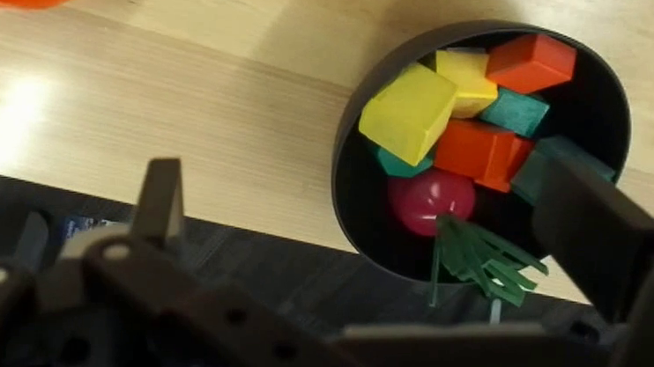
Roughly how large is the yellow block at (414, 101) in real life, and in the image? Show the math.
Physical size ≈ 5.1 cm
Edges: (384, 149), (434, 72)
Size in the image = √((434 - 384)² + (149 - 72)²) = 92 px
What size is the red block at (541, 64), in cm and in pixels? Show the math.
Physical size ≈ 4.5 cm
Edges: (488, 64), (574, 64)
Size in the image = 574 - 488 = 86 px
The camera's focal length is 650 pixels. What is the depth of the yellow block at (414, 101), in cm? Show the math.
Distance = focal length · physical size / size in the image = 650 · 5.1 / 92 = 36.0 cm
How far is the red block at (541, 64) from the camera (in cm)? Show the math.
Distance = focal length · physical size / size in the image = 650 · 4.5 / 86 = 34.0 cm
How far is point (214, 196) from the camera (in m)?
0.431
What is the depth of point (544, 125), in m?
0.403
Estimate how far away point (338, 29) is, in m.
0.382
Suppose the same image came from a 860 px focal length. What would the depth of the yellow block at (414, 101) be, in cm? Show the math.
Distance = focal length · physical size / size in the image = 860 · 5.1 / 92 = 47.7 cm
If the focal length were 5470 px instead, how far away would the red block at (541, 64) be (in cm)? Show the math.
Distance = focal length · physical size / size in the image = 5470 · 4.5 / 86 = 286.2 cm
